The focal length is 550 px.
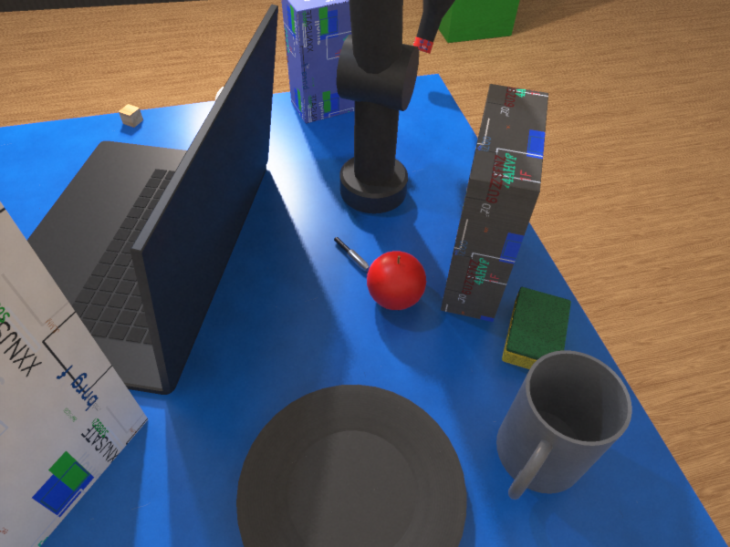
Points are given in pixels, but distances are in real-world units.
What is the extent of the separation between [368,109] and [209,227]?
0.223 m

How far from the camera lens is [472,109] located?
7.070 ft

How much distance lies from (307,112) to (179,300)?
0.433m

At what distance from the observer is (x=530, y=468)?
41.6 cm

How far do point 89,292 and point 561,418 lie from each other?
0.518 m

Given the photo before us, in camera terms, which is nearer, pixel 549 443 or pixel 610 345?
pixel 549 443

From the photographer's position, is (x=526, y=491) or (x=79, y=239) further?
(x=79, y=239)

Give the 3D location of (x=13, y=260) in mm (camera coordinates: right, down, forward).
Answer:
(-211, -8, 328)

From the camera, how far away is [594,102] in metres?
2.204

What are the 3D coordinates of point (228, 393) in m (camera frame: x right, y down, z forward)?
(-0.137, 0.121, 0.549)

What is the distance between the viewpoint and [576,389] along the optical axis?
491 millimetres

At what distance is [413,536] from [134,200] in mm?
523

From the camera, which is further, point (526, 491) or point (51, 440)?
point (526, 491)

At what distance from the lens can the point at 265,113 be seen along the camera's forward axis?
0.666 metres

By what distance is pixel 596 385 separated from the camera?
46.8 centimetres

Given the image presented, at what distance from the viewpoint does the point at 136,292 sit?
61.0 cm

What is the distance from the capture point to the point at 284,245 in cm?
67.6
